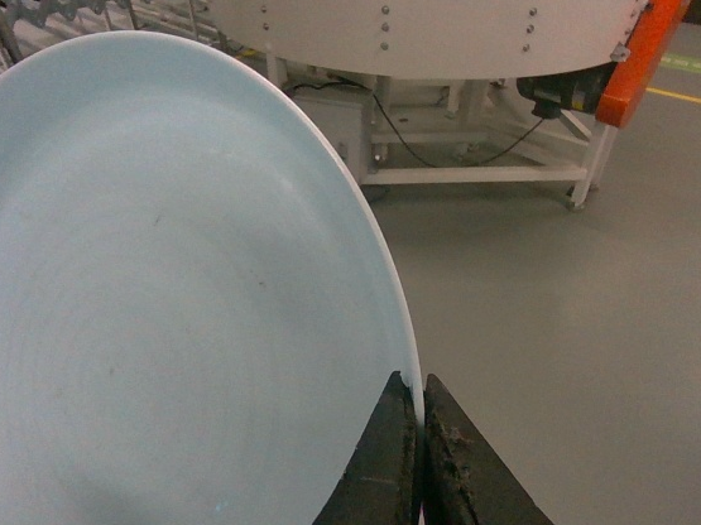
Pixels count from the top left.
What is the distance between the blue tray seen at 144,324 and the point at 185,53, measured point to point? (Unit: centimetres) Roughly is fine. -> 7 centimetres.
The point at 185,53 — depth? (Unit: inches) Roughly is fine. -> 5 inches.
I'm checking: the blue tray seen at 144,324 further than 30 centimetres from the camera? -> No.
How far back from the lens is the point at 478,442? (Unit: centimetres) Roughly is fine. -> 8 centimetres.
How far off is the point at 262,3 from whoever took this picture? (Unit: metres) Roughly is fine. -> 1.50 metres.
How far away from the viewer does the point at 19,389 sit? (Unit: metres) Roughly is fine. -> 0.15 metres.
